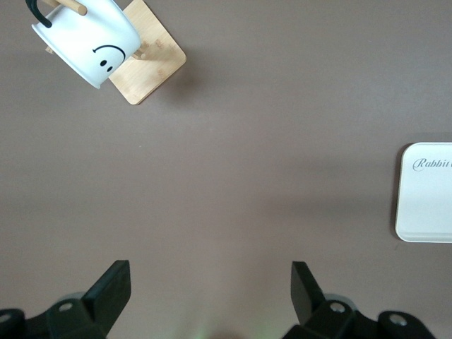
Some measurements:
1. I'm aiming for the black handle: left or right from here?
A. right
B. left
B.
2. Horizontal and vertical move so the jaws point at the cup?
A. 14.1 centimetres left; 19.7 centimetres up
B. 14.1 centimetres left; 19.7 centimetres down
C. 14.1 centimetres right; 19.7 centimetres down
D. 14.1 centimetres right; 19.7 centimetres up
A.
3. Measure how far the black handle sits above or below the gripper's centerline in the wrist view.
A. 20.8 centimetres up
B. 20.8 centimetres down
A.
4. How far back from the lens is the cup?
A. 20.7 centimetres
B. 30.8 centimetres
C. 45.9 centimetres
B.
